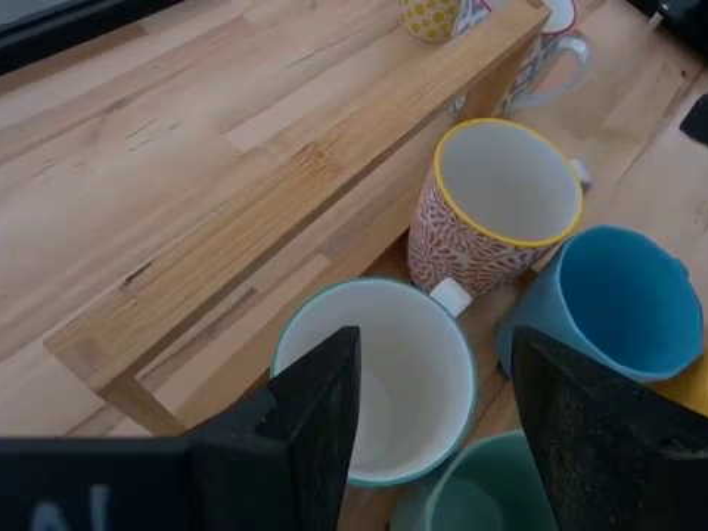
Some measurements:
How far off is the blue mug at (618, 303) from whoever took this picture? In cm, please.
28.3 centimeters
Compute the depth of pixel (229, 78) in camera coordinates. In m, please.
0.397 meters
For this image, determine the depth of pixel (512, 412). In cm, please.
30.7 centimeters
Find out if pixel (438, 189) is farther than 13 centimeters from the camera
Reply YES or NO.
YES
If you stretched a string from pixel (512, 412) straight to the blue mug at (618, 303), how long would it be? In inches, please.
3.9 inches
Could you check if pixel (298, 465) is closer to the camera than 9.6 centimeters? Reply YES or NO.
YES
